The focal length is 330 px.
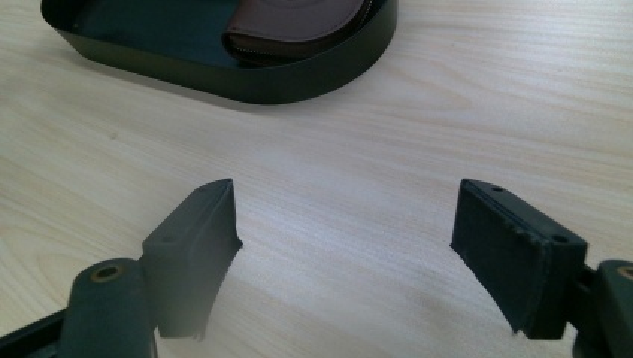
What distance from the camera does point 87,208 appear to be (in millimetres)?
190

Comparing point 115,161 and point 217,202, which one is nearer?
point 217,202

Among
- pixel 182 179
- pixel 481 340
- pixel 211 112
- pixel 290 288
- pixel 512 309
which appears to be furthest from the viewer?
pixel 211 112

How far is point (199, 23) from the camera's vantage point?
257 mm

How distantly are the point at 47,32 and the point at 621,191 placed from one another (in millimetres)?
435

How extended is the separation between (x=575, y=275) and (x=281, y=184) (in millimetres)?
132

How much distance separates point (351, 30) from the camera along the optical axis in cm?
18.9

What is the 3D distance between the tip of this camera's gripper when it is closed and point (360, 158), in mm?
66

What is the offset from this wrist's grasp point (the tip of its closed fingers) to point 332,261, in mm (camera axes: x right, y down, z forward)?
(-1, 32, 38)

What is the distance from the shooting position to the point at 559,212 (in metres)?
0.143

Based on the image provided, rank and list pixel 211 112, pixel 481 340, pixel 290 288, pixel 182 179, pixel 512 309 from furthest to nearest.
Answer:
pixel 211 112 → pixel 182 179 → pixel 290 288 → pixel 481 340 → pixel 512 309

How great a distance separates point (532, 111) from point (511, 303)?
13.3 centimetres

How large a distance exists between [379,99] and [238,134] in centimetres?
8.7

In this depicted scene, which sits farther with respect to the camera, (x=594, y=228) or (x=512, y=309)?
(x=594, y=228)

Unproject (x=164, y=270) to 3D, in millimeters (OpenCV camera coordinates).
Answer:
(-32, 19, 68)

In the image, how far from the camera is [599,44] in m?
0.182

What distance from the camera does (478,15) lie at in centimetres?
20.9

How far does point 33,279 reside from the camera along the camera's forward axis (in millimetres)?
173

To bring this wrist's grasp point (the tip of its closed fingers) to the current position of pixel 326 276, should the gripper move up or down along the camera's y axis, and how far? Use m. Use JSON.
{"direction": "down", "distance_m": 0.038}

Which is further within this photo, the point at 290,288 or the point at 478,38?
the point at 478,38

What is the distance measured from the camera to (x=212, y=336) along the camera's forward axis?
0.144 meters

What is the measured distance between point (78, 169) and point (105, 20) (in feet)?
0.531

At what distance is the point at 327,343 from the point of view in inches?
5.30

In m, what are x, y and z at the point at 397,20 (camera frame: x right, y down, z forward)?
(0.056, -0.108, 0.220)

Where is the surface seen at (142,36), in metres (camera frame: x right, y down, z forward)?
(-0.142, -0.117, 0.264)

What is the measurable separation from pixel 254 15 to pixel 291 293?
0.165 metres

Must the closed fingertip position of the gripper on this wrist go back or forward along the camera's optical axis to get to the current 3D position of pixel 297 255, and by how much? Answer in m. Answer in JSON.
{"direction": "forward", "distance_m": 0.043}
